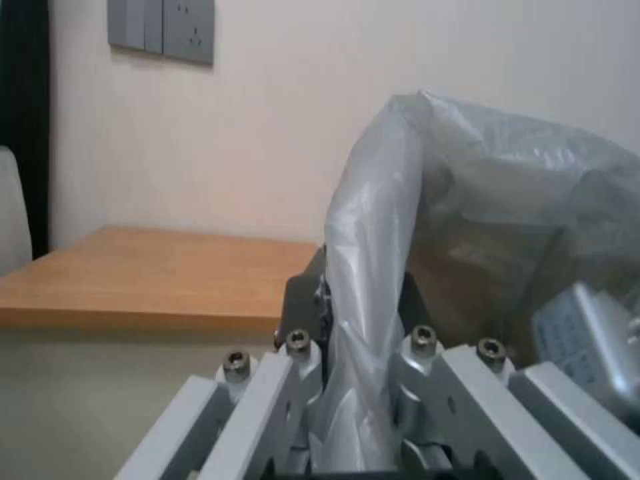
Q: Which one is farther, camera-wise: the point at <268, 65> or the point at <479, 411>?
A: the point at <268, 65>
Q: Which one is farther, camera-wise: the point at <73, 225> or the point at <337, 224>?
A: the point at <73, 225>
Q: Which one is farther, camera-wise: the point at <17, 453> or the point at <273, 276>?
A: the point at <273, 276>
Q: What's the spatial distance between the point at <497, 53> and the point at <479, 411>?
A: ~769mm
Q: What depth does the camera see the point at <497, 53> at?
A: ~673mm
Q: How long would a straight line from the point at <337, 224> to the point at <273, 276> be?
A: ~348mm
